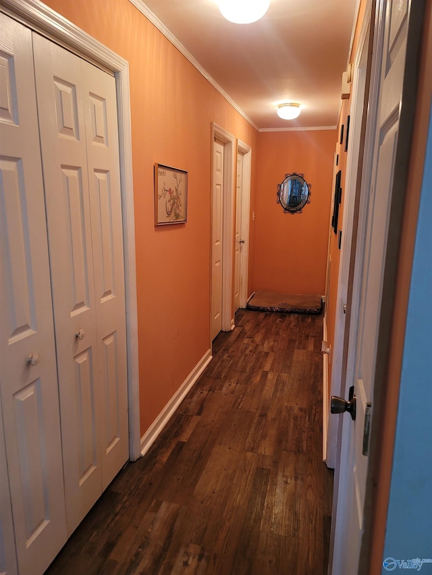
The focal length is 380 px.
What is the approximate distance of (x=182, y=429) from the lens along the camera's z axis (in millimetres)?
2492

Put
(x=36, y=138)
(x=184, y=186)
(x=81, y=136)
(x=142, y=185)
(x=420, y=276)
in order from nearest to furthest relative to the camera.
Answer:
1. (x=420, y=276)
2. (x=36, y=138)
3. (x=81, y=136)
4. (x=142, y=185)
5. (x=184, y=186)

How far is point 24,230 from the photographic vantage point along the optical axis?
50.7 inches

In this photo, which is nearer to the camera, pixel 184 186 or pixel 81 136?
pixel 81 136

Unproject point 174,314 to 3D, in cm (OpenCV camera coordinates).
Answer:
(-29, 19, 267)

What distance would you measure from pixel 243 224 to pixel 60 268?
393cm

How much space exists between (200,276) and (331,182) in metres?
3.18

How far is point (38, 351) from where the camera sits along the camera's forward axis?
1381 mm

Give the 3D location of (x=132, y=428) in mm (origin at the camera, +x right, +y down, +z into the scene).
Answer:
(-463, 783, 2127)

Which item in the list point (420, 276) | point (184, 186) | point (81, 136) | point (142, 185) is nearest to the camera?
point (420, 276)

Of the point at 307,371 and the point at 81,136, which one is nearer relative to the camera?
the point at 81,136

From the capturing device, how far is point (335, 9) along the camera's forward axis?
77.1 inches

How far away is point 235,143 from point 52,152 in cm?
306

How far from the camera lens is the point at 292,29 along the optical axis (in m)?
2.20

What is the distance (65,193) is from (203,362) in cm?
224

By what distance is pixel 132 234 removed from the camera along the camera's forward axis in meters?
1.95

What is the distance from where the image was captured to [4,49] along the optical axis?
1152 millimetres

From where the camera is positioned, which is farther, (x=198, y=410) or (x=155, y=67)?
(x=198, y=410)

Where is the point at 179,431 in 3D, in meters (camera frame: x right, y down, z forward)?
(-0.23, 0.93, 2.48)

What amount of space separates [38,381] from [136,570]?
0.86 metres

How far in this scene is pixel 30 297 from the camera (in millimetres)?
1329

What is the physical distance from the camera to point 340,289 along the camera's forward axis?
204 cm

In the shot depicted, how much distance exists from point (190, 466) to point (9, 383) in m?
1.25
